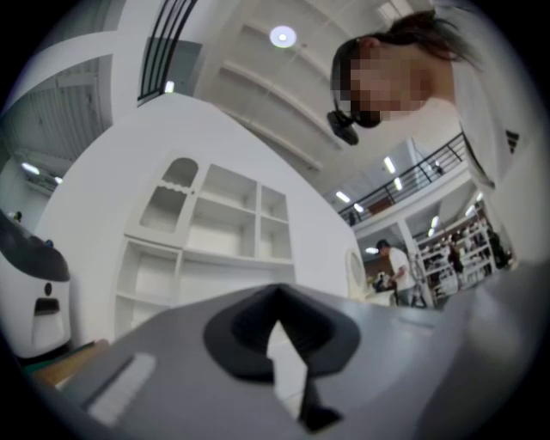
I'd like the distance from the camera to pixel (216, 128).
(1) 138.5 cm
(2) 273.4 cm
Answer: (1)
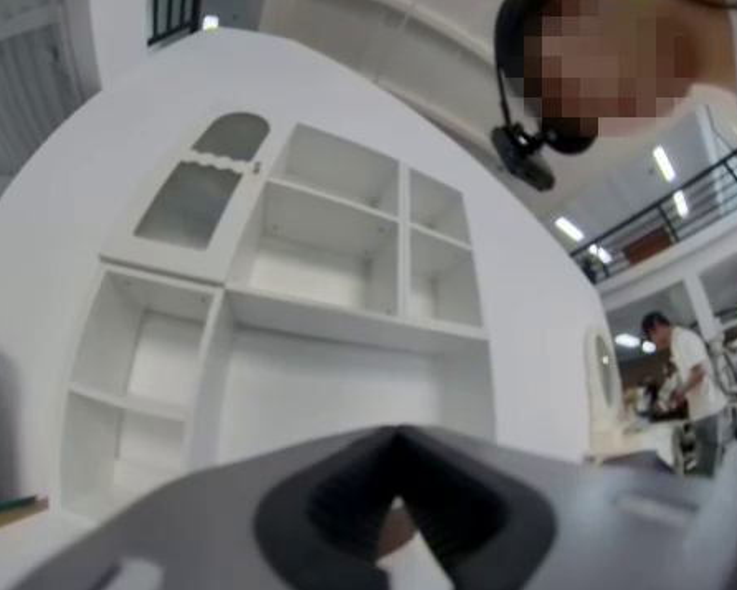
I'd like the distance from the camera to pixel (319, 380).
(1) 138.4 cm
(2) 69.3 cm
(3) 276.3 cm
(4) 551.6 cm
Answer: (2)
